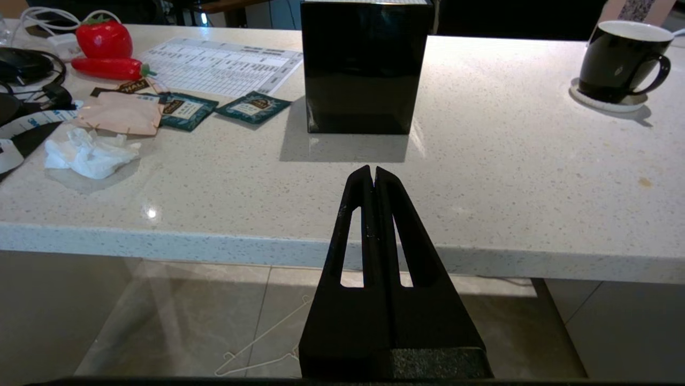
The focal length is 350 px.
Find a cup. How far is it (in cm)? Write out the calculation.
Pixel: (629, 43)
Edges: (619, 101), (635, 22)
Span in pixels = √((635 − 619)² + (101 − 22)²) = 81 px
Physical span ≈ 11.6 cm
Depth = focal length × physical span / span in pixels = 350 × 11.6 / 81 = 50.1 cm
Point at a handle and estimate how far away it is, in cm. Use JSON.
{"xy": [664, 63], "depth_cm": 47.2}
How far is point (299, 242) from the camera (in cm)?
32.3
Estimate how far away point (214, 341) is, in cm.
111.8
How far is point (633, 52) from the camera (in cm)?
48.4
